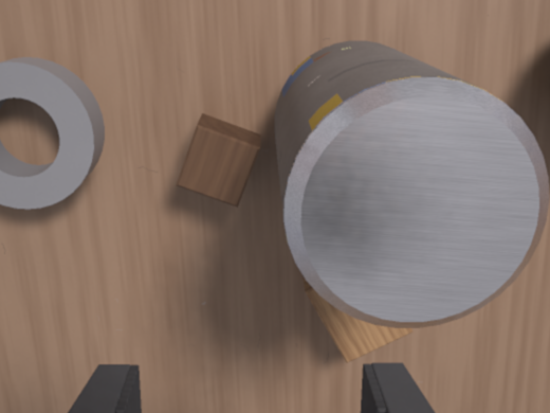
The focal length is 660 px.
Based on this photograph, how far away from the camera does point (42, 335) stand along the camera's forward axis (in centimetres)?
30.6

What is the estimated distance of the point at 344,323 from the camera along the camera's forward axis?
0.280 metres

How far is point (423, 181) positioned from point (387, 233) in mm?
15

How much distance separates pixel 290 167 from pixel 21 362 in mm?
209

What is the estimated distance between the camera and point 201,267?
29.7 cm

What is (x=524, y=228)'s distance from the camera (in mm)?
163

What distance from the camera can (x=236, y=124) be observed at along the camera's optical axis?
0.908 ft

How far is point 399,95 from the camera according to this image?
153mm

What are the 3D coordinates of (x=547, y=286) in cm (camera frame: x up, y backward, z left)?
(-3.6, -30.3, -12.4)

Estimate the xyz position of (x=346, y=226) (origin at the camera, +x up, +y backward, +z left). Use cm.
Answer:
(-0.5, -16.2, -1.7)

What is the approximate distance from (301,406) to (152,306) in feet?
0.289

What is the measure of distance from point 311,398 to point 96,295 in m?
0.114

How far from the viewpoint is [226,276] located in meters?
0.299

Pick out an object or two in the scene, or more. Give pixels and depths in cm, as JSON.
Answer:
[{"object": "can", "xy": [404, 186], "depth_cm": 15.9}, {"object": "block", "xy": [219, 160], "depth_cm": 25.5}]

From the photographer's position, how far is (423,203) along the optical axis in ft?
0.527
